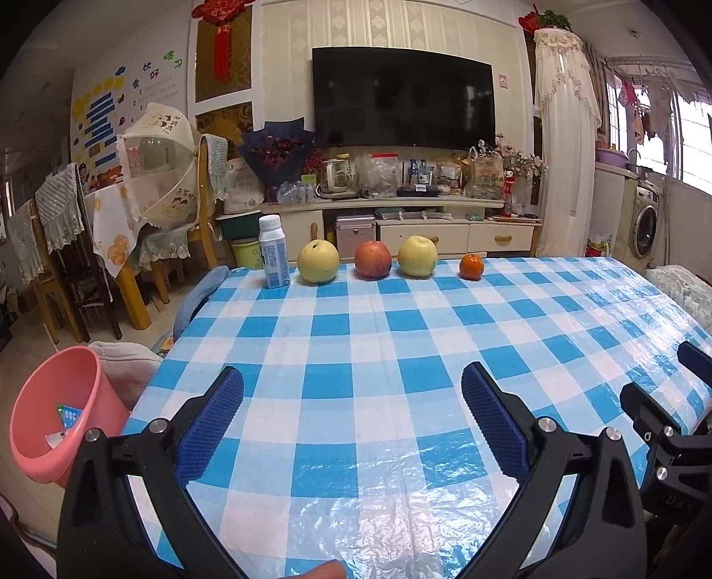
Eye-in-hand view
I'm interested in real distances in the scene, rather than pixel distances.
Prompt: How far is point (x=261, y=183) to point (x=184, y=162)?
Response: 495 mm

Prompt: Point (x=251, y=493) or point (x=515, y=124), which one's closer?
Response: point (x=251, y=493)

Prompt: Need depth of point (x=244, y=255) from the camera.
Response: 1584 mm

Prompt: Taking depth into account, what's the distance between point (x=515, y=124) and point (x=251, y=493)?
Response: 2343 mm

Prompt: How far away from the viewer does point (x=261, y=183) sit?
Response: 1494 mm

